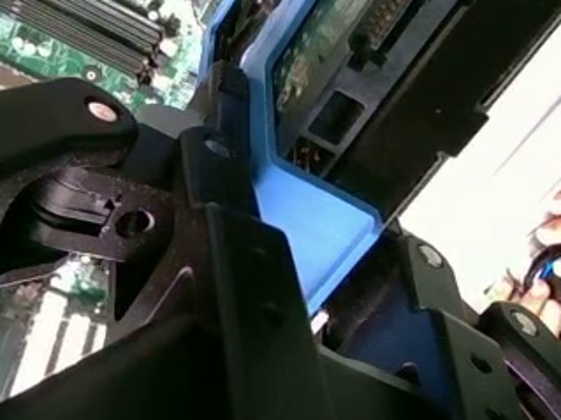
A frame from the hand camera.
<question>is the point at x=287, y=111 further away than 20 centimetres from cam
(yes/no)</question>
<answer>no</answer>
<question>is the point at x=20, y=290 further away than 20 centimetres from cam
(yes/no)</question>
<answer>yes</answer>
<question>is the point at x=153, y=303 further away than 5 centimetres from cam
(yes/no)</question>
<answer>yes</answer>
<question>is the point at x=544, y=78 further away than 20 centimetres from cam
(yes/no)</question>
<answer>yes</answer>
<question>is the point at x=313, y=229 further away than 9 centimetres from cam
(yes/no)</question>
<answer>yes</answer>
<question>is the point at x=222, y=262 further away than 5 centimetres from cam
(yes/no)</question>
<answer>yes</answer>
